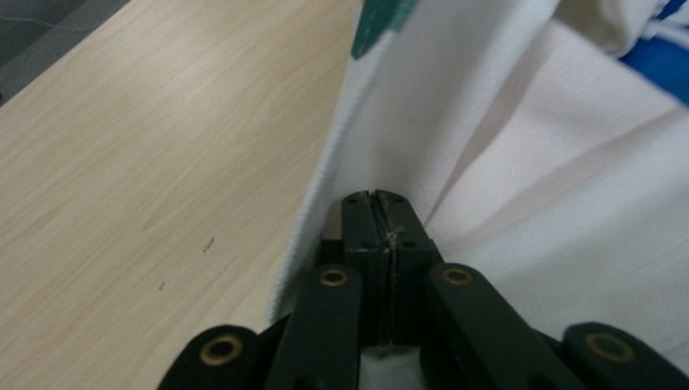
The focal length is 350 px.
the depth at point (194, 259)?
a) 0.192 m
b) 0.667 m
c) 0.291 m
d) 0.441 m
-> a
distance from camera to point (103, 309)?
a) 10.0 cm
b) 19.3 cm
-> b
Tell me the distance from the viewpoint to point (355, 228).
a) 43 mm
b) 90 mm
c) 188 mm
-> b
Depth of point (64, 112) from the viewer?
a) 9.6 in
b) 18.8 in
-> a
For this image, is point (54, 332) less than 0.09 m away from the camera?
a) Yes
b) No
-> b
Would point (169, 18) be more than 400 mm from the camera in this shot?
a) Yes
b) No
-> b
